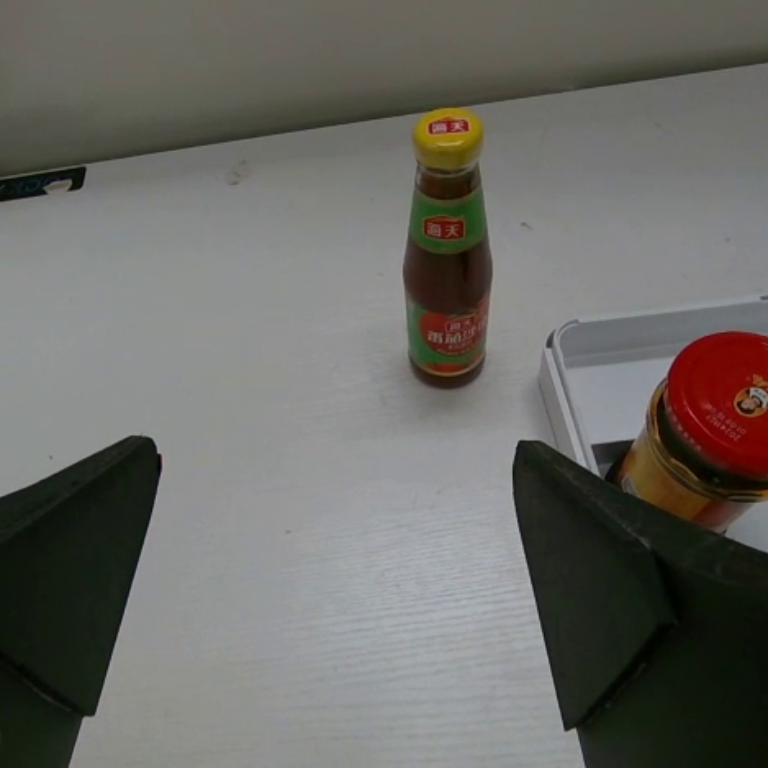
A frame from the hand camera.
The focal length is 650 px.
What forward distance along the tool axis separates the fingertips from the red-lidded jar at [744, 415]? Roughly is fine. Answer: Roughly 68 millimeters.
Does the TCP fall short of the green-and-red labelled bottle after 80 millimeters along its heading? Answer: Yes.
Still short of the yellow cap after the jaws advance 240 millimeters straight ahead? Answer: No.
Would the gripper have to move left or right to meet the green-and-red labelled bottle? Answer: Right.
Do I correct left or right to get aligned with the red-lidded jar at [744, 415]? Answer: Right.
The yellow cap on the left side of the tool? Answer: No.
